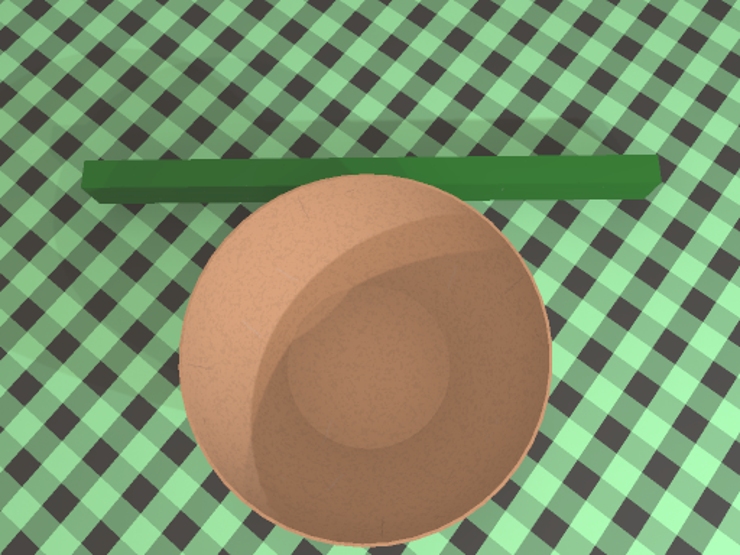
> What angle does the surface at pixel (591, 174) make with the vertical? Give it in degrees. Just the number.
90
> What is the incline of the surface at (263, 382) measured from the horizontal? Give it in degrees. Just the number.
54
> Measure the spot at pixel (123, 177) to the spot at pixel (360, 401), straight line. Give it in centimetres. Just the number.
14.0
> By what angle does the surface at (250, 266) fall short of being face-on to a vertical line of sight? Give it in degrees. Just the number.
64
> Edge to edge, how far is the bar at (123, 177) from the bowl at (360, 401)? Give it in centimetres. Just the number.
2.5
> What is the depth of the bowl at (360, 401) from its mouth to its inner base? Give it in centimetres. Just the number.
5.1
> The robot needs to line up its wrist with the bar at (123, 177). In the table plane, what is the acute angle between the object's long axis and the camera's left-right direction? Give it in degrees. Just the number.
0
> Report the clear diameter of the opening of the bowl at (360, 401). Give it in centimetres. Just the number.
12.2
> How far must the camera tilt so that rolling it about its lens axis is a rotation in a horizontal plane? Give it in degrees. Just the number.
15
